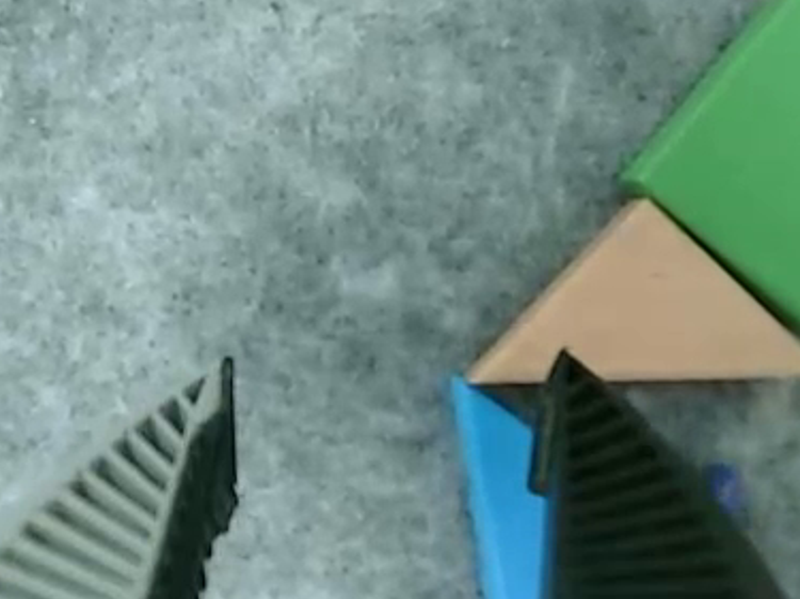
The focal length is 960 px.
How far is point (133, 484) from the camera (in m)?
0.10
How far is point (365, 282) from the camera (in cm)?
13.7
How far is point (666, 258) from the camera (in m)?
0.13
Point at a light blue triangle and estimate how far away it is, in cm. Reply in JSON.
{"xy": [500, 557], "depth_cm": 13.2}
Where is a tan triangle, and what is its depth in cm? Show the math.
Location: (647, 318)
Opposite edges: (641, 201), (645, 380)
Span in the image = sqrt((645 - 641)**2 + (380 - 201)**2) = 179 px
Real span ~ 2.4 cm
Distance = focal length * real span / span in the image = 960 * 2.4 / 179 = 12.9 cm
